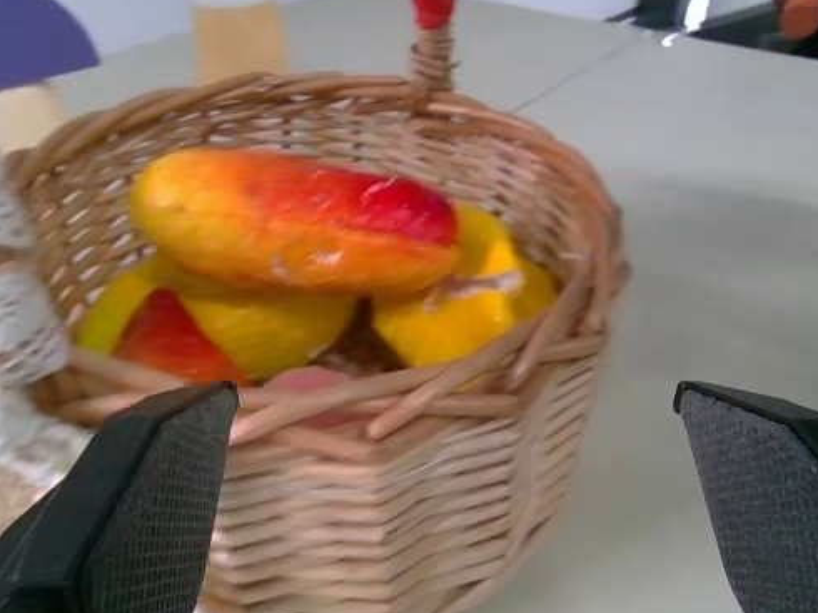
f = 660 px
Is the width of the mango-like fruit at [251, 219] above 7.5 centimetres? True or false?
false
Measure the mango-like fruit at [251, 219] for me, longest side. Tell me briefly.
11.0 centimetres, roughly.
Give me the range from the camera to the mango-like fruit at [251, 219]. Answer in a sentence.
Its depth is about 21.2 centimetres.
